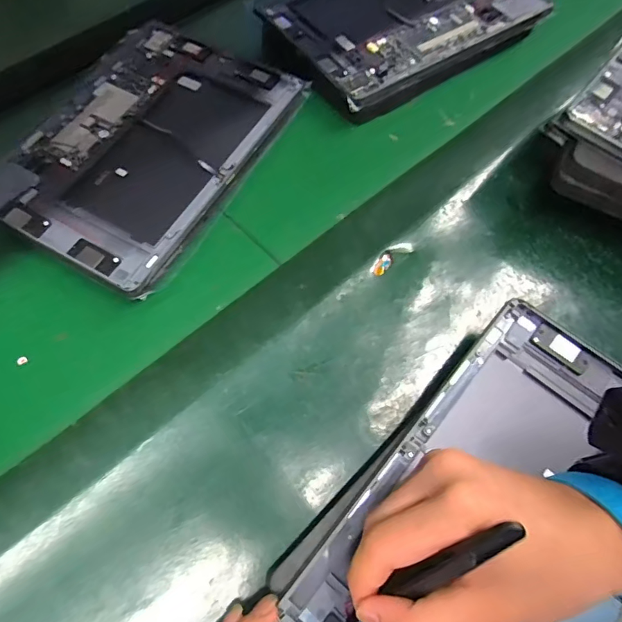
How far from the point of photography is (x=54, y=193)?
319 millimetres

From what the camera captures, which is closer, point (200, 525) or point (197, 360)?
point (200, 525)

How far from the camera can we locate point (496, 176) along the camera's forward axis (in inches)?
16.38

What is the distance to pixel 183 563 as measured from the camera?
0.228 metres

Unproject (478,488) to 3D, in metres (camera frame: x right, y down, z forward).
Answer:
(0.066, 0.073, 0.178)

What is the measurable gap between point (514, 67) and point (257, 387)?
17.02 inches

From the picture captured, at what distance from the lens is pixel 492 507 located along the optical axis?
174mm

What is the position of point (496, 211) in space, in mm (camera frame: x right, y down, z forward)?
(150, -78, 401)

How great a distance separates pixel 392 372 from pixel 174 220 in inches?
7.67

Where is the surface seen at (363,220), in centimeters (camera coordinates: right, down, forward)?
(3.8, -7.0, 37.2)

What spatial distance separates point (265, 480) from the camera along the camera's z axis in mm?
264

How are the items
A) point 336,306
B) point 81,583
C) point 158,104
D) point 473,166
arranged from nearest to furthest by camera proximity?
point 81,583
point 336,306
point 158,104
point 473,166

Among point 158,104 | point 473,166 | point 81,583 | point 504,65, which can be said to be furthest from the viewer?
point 504,65

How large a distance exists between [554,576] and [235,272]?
26.4 centimetres

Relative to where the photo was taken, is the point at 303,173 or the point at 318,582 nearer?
the point at 318,582

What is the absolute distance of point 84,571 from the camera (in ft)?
0.715

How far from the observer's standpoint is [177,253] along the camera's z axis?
0.315 m

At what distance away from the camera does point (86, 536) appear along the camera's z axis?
0.225 m

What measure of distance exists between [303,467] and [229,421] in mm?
57

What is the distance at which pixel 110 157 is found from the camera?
346 millimetres

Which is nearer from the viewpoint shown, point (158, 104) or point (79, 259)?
point (79, 259)

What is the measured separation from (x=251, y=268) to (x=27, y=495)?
22.2 centimetres

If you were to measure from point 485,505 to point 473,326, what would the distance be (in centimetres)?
18.5
